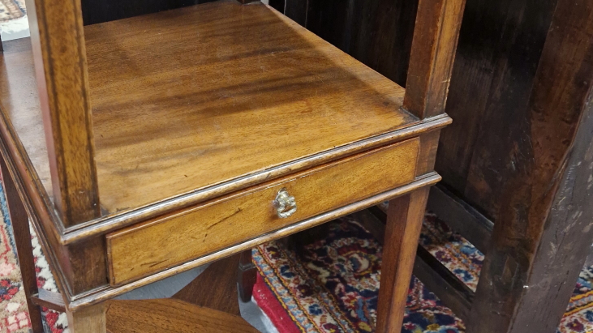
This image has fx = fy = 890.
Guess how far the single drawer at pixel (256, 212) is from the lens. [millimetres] about 821 millimetres
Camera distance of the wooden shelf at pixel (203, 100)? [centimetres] about 90.0 centimetres
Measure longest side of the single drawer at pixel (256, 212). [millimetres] about 300 millimetres
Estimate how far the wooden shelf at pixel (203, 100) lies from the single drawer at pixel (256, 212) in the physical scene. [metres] about 0.139 metres
